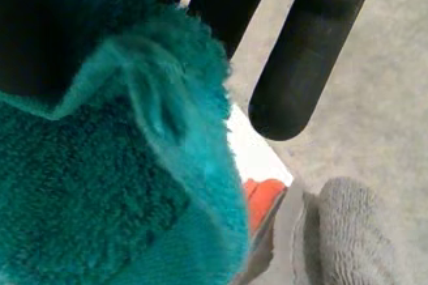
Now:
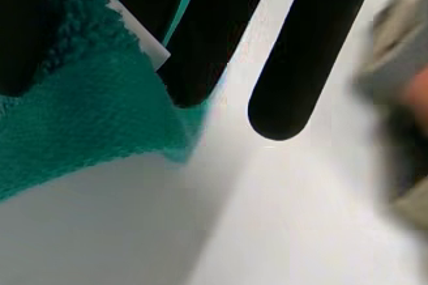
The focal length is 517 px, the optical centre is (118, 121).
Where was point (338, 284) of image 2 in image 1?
out of view
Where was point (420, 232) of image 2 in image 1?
out of view
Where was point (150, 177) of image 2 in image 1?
out of view
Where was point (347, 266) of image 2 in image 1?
out of view
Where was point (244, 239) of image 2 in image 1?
out of view
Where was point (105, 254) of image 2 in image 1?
out of view
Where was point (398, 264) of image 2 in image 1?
out of view
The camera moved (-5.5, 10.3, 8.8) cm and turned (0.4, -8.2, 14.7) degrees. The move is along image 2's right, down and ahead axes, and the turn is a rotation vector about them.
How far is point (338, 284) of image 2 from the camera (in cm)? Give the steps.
Match in image 1: out of view, so can't triangulate
Estimated depth: about 20.1 cm
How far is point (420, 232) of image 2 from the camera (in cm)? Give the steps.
Match in image 1: out of view, so can't triangulate
Estimated depth: about 23.6 cm
